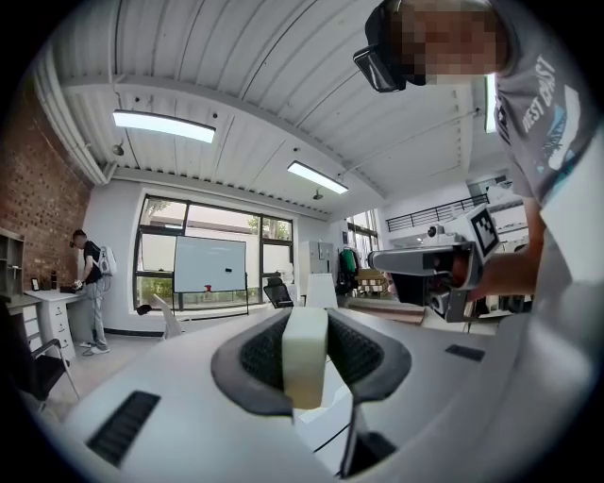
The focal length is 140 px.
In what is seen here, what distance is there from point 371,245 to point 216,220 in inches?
270.95

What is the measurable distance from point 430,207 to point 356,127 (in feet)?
26.033

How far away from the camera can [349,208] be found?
400.1 cm

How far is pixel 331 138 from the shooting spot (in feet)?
5.601

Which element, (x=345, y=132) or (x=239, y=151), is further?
(x=239, y=151)

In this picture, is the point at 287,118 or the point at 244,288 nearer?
the point at 287,118

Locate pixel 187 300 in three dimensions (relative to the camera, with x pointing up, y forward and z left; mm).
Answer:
(-1157, 2196, 2283)

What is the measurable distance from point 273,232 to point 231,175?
5.629 feet

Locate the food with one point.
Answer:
[305,363]

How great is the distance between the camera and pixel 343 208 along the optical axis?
13.606 ft

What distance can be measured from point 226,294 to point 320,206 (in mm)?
3307

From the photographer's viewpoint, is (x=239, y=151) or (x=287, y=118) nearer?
(x=287, y=118)

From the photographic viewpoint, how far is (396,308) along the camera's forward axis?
2.581m

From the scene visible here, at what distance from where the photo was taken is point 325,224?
15.215 ft

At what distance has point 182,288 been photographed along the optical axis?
1.747 metres

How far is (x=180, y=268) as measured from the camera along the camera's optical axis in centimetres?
177.5

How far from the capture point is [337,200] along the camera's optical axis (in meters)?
3.692

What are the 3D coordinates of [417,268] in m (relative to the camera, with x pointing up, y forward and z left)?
(-0.034, 0.149, -0.140)
